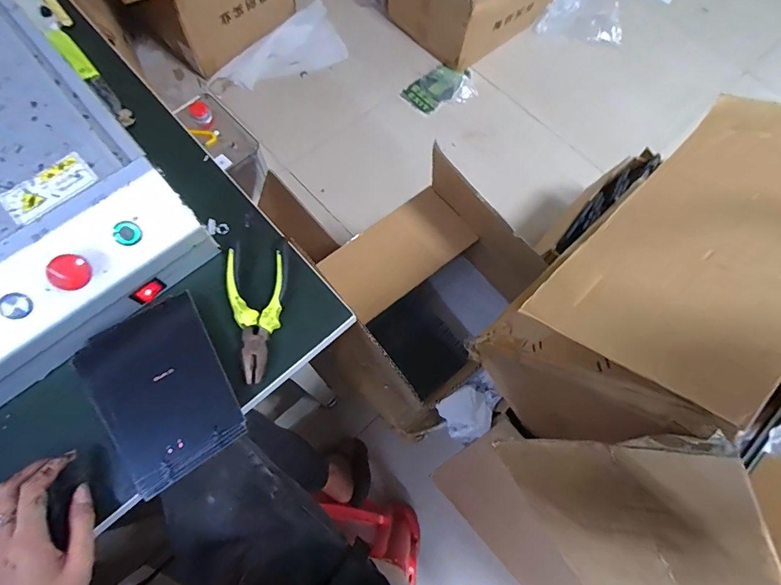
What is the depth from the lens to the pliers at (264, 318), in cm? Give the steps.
Edges: (285, 240), (248, 384)
Actual size parallel to the image plane ≈ 15.2 cm
Apparent size = sqrt((285 - 248)^2 + (384 - 240)^2) = 149 px
Focal length ≈ 420 px
Distance from the camera = focal length * actual size / apparent size = 420 * 15.2 / 149 = 42.8 cm
